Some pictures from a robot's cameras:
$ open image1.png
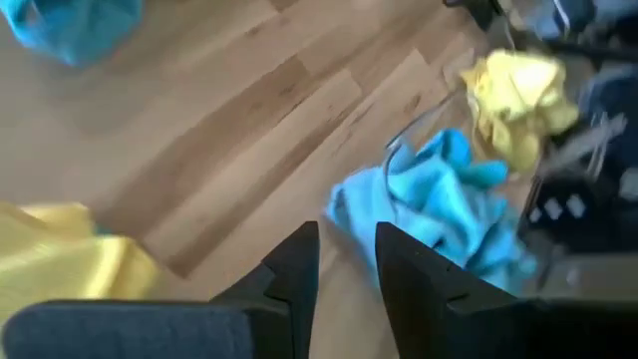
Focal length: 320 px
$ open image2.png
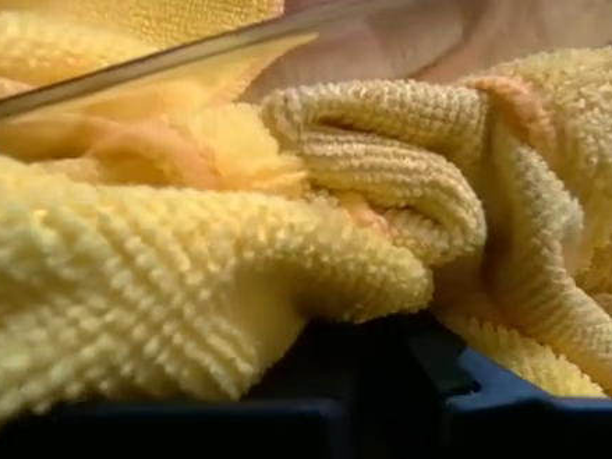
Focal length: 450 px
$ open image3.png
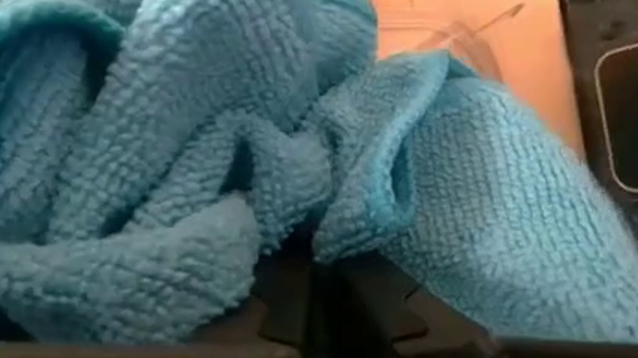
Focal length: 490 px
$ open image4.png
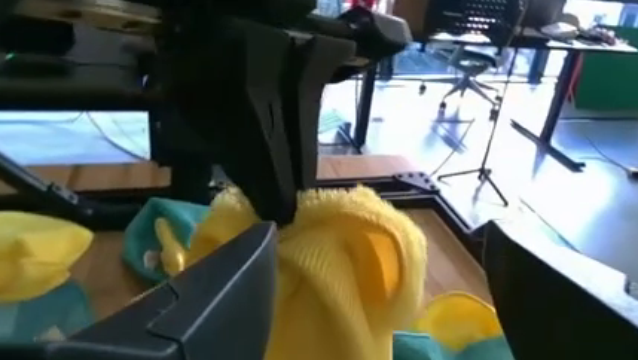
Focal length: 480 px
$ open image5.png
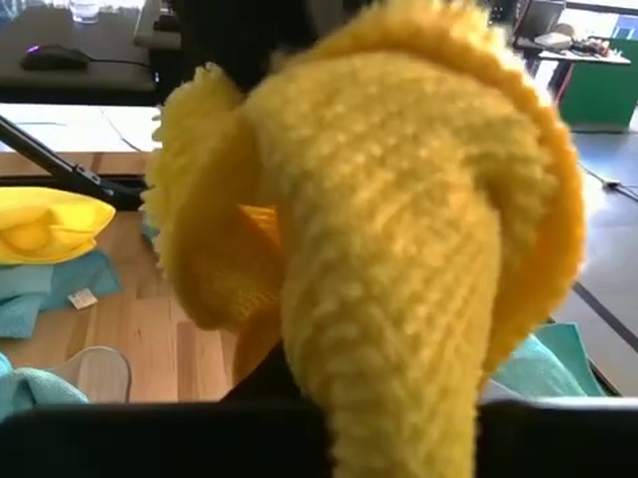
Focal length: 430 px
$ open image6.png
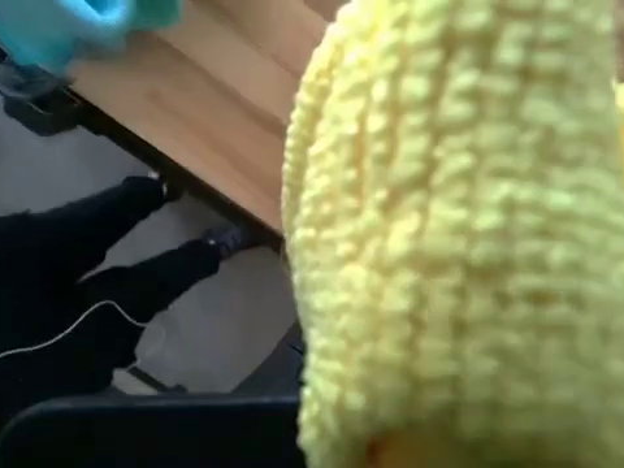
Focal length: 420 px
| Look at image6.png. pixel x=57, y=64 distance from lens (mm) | 300 |
